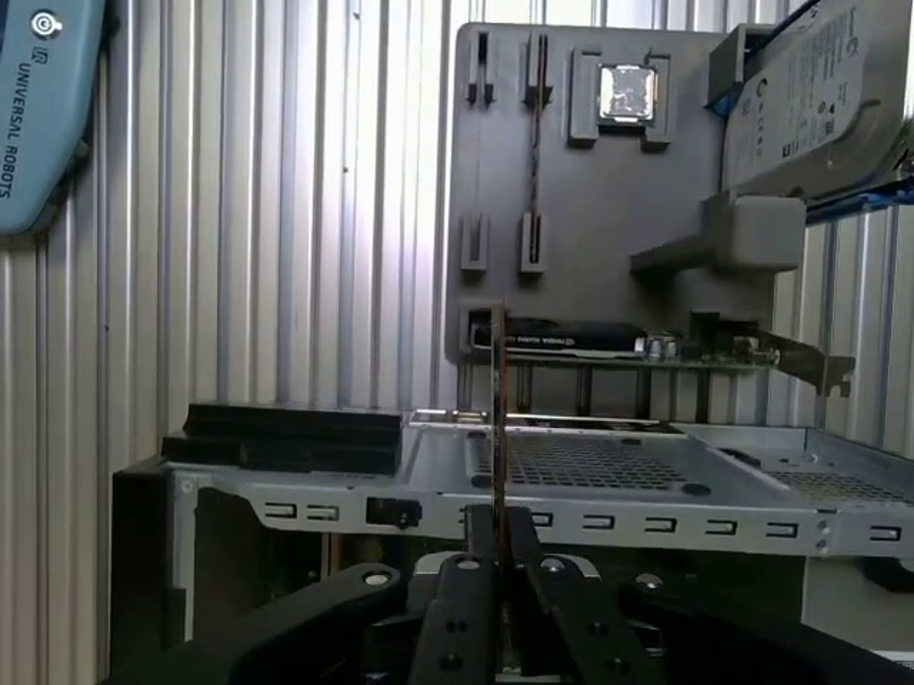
The square silver processor seen at (626, 84) is approximately 0.033 meters in width.
